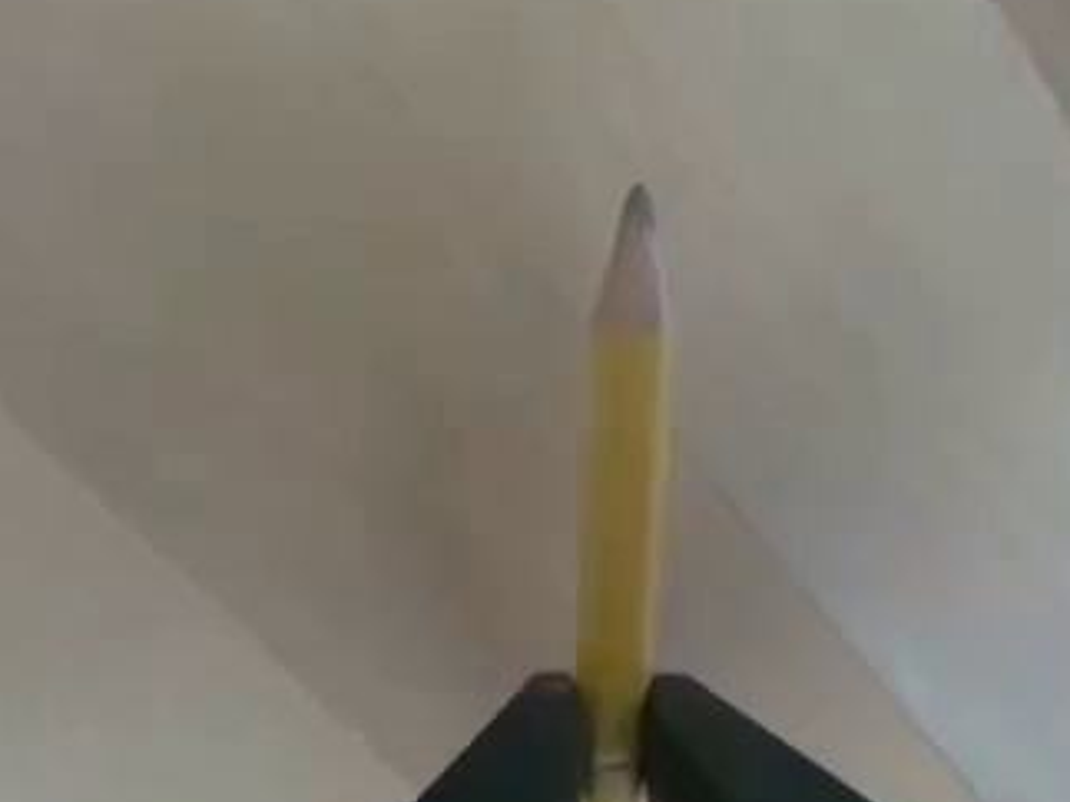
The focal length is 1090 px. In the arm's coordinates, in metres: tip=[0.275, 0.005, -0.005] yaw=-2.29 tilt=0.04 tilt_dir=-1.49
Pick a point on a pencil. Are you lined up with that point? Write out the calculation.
Pencil: pixel (621, 449)
Where the gripper would land: (617, 692)
Gap right in the image: about 0.000 m
Gap up in the image: about 0.028 m
Image right, in the arm's axes = (cos(yaw), sin(yaw)) = (cos(-2.29), sin(-2.29)) = (-0.659, -0.752)
Image up, in the arm's axes = (-sin(yaw), cos(yaw)) = (0.752, -0.659)
Move = gap right * image right + gap up * image up = 0.000 * (-0.659, -0.752) + 0.028 * (0.752, -0.659) = (0.021, -0.018) m
Goal = tip + move = (0.275, 0.005) + (0.021, -0.018) = (0.296, -0.013) m
Length of the move = sqrt(0.021^2 + (-0.018)^2) = 0.028 m
Lined up (within 0.02 m)? 0.028 >= 0.02, so no
